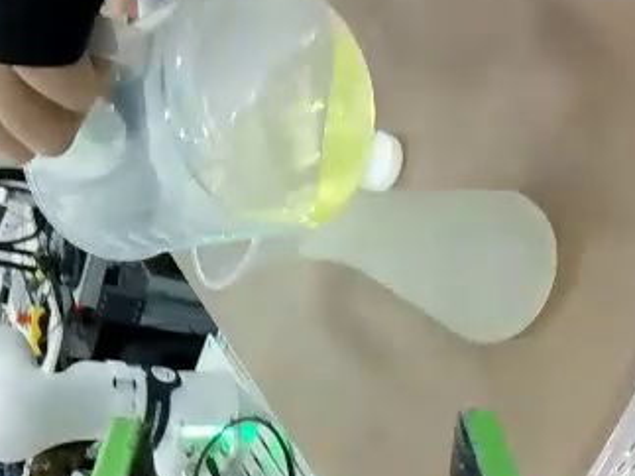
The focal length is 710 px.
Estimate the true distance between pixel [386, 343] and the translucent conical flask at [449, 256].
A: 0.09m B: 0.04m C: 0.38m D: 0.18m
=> D
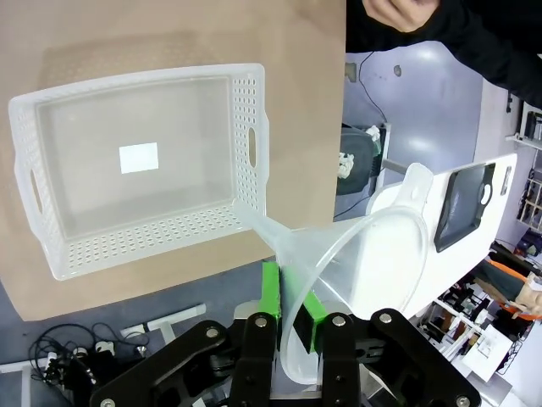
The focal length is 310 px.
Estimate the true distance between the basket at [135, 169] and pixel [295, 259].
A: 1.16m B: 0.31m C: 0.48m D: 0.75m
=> B
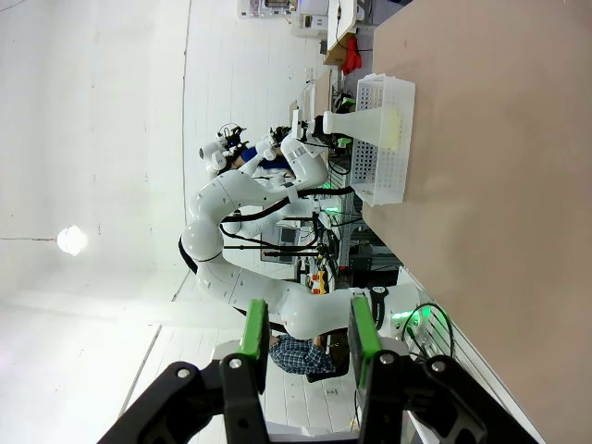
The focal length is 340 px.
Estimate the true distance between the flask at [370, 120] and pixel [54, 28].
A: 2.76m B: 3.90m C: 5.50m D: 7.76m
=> C
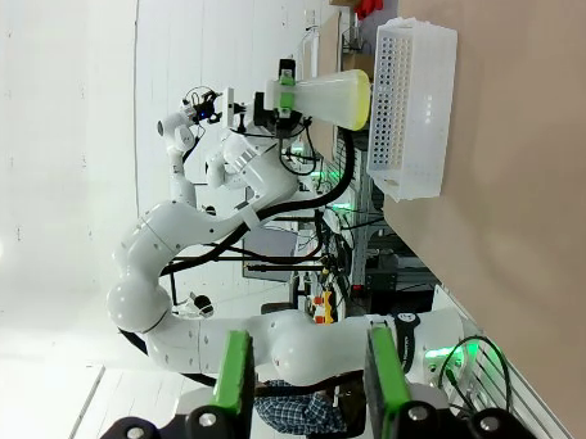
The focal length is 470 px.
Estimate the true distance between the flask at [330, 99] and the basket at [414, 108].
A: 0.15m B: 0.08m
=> A
